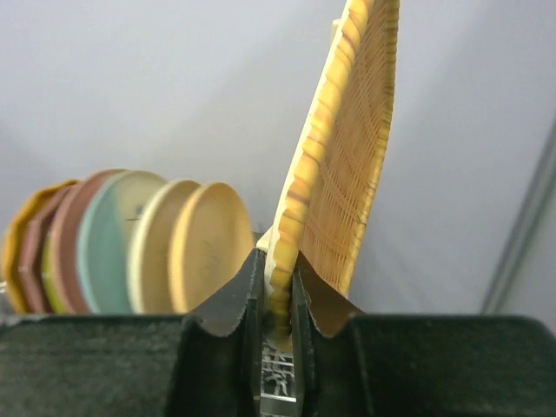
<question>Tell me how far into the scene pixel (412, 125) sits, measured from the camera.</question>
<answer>Approximately 509 millimeters.</answer>
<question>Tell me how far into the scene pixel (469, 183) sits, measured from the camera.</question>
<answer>Approximately 536 millimeters.</answer>
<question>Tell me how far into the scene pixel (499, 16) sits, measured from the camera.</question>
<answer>Approximately 421 millimeters.</answer>
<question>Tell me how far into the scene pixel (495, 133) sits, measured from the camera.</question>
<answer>Approximately 492 millimeters.</answer>
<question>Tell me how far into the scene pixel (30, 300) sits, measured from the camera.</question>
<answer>Approximately 358 millimeters.</answer>
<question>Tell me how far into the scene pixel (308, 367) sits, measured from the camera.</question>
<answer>Approximately 61 millimeters.</answer>
